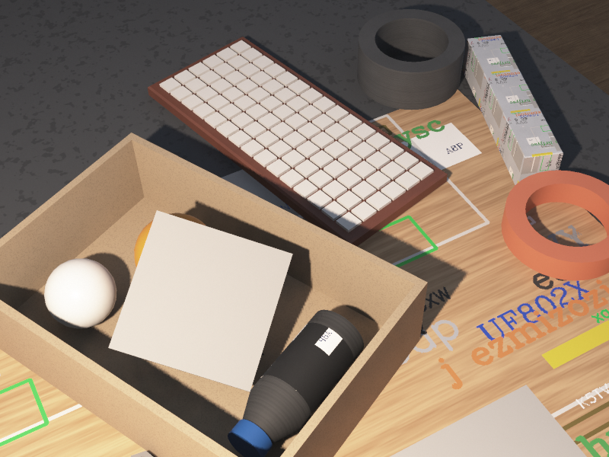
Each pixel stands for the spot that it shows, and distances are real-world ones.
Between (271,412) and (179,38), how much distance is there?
0.525 meters

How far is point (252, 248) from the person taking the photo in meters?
0.666

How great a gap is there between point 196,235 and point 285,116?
0.815 ft

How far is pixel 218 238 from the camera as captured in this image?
2.181 ft

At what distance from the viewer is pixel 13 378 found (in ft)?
2.272

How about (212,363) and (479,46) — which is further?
(479,46)

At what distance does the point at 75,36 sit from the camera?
1.001 m

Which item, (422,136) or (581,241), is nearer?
(581,241)

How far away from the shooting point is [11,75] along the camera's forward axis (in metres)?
0.954

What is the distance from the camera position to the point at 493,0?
267.9 centimetres

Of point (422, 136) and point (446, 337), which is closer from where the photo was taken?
point (446, 337)

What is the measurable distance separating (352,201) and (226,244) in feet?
0.553

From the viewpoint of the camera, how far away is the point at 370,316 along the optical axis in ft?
2.358

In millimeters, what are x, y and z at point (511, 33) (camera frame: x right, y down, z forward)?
(234, -220, 990)

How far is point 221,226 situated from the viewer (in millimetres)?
770

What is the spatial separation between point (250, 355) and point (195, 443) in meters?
0.095

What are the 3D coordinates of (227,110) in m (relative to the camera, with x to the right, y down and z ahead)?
(-0.078, -0.119, 0.882)
